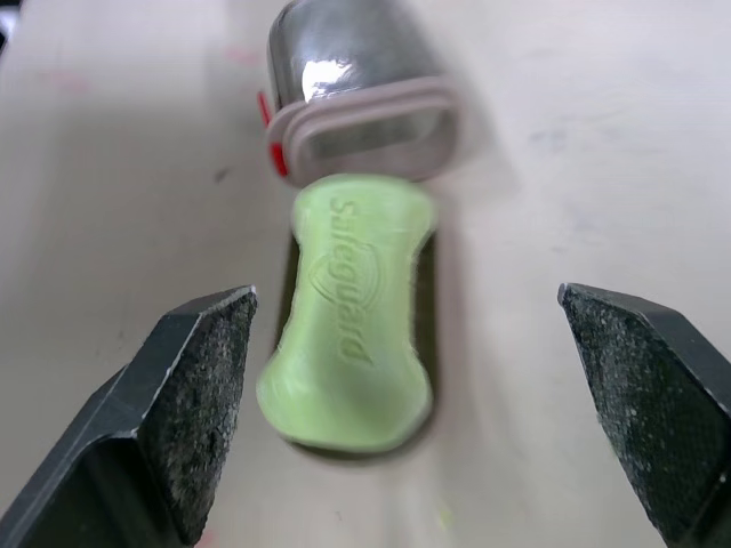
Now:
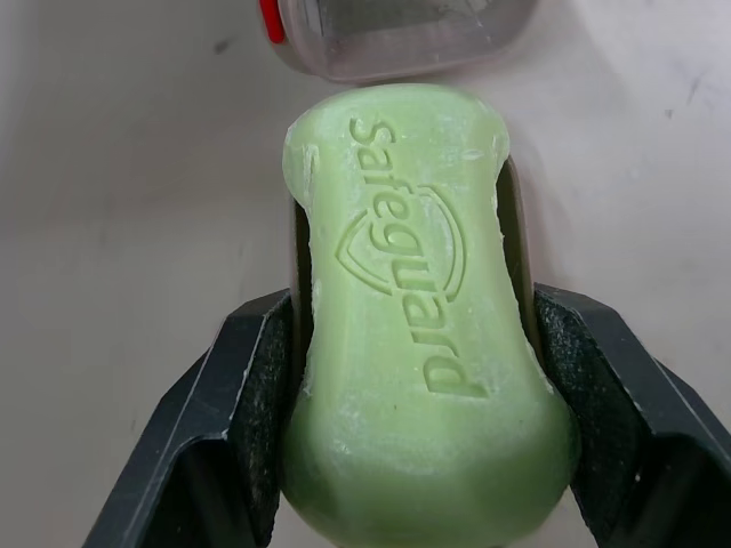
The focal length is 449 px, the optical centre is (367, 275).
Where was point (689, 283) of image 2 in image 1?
[553, 389]
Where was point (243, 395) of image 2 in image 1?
on the gripper
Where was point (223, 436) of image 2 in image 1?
on the gripper
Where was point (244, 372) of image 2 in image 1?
on the gripper
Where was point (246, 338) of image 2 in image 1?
on the gripper
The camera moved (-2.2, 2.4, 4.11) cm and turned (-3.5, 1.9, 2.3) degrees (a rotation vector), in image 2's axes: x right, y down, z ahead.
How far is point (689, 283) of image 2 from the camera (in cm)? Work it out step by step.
Match in image 1: (553, 389)
Lens distortion: small
With the camera's turn undone = (553, 389) rotated by (3.5, -1.9, -2.3) degrees = (537, 352)
Disparity in x = 537 - 689 = -152 px
Pixels from centre = 537 - 367 = 170 px
Depth = (focal length × move right - pixels from centre × move ahead) / disparity = (449 × (-2.2) - 170 × 4.11) / (-152) = (-987.8 - 698.7) / (-152) = -1686.5 / (-152) = 11.1 cm
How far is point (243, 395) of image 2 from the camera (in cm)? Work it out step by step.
Match in image 1: it moves with the camera, so can't triangulate
Depth by eye ≈ 6.3 cm
